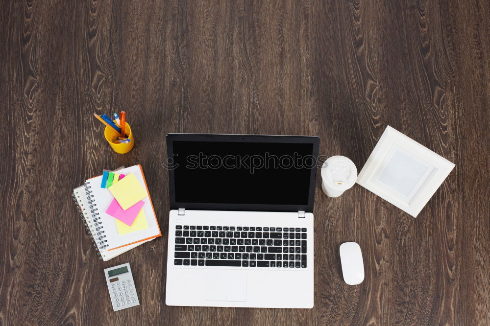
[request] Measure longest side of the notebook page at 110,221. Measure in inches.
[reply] approx. 7.6in
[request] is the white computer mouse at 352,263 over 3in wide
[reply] no
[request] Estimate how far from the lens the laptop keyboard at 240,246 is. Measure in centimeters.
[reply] approx. 139.1cm
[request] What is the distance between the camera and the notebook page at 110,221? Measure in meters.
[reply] approx. 1.403m
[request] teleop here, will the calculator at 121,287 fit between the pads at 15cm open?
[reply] yes
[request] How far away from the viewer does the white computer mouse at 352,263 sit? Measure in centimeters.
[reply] approx. 138.5cm
